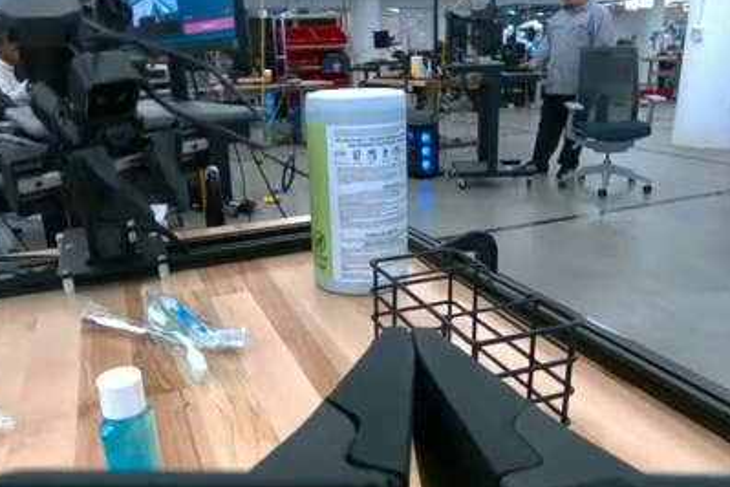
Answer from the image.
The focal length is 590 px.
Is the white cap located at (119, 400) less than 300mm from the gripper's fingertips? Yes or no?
yes
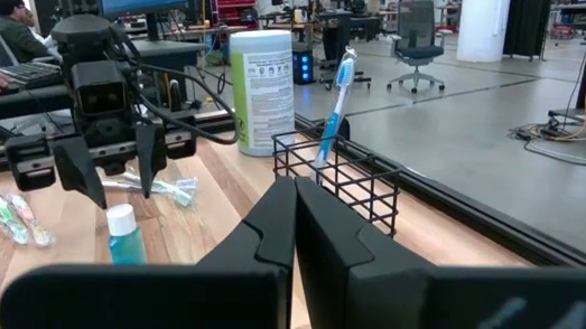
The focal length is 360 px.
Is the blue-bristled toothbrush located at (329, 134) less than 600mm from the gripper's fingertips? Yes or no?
yes
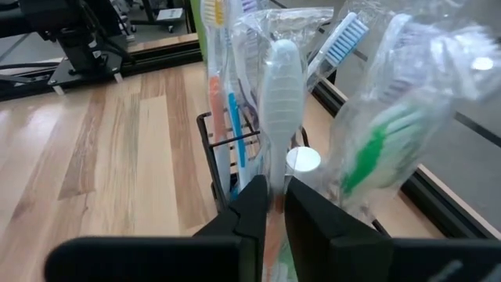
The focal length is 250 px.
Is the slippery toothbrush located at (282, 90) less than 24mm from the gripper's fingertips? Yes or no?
no
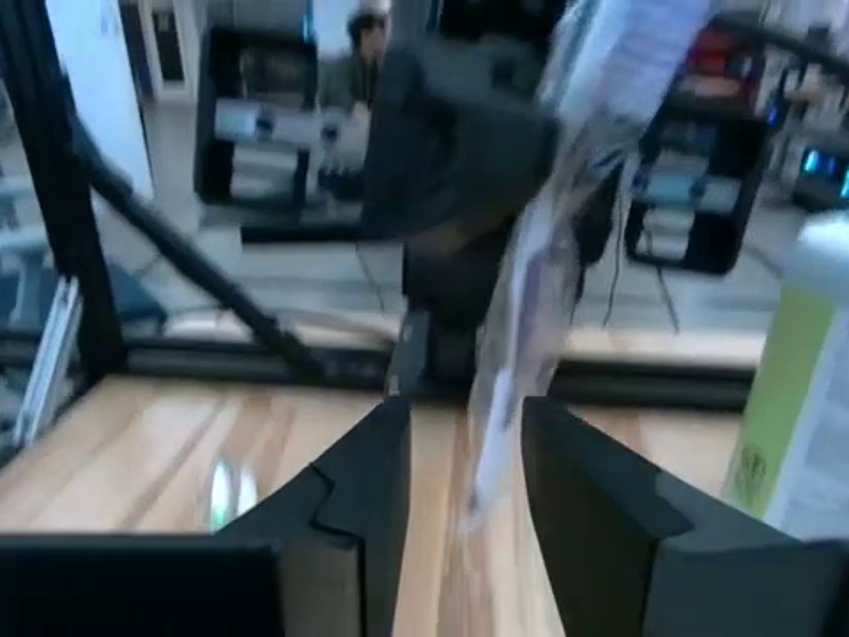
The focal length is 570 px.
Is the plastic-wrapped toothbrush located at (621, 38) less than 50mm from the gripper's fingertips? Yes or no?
no
